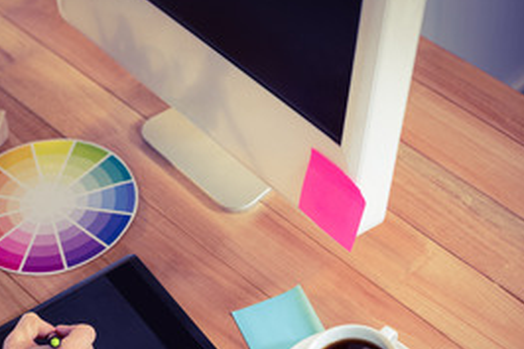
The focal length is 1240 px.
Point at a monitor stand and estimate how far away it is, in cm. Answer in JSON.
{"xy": [203, 160], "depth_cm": 135.7}
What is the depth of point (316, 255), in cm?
128.7
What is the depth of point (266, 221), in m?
1.318
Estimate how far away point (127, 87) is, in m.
1.447
